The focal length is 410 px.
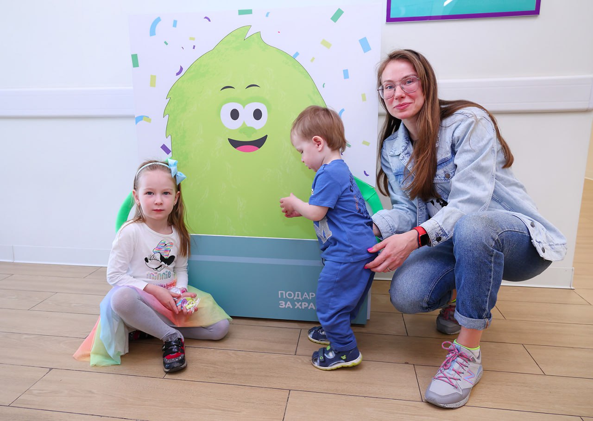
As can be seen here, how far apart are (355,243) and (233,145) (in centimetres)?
53

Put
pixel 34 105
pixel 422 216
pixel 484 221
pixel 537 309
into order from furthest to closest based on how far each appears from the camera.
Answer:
pixel 34 105 > pixel 537 309 > pixel 422 216 > pixel 484 221

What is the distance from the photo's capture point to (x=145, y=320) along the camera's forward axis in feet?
3.88

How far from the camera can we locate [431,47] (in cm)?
155

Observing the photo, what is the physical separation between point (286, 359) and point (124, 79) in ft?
4.36

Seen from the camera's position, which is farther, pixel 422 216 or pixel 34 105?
pixel 34 105

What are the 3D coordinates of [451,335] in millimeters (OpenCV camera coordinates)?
(504, 405, 1333)

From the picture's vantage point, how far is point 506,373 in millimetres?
1110

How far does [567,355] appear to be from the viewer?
3.91 ft

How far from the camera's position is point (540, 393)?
102cm

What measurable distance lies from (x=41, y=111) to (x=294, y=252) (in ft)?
4.41

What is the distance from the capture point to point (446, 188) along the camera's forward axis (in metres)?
1.17

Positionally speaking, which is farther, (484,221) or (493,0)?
(493,0)

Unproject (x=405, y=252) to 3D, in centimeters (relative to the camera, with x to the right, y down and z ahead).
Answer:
(29, 11, 109)

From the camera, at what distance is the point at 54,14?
5.73ft

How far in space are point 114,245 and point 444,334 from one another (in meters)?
1.08

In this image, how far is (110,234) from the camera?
1909 millimetres

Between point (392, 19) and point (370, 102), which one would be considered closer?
point (370, 102)

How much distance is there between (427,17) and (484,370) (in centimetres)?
122

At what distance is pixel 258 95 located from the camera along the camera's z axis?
1.32 meters

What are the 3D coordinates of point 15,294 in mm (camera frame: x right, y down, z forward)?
(-1114, 332, 1633)

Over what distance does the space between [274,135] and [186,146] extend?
304mm

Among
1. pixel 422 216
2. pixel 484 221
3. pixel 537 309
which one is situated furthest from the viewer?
pixel 537 309
